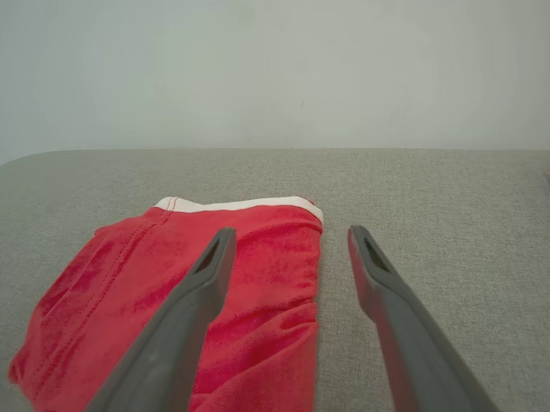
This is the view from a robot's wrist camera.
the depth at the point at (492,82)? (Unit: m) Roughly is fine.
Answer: Estimated at 0.41 m.
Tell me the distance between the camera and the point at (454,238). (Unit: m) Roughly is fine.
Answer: It's 0.21 m away.
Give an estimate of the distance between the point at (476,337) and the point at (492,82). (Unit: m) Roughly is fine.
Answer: Around 0.43 m, point to point.
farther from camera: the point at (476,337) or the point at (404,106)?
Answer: The point at (404,106) is further away.
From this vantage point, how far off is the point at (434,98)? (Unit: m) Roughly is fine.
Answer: That's 0.45 m.
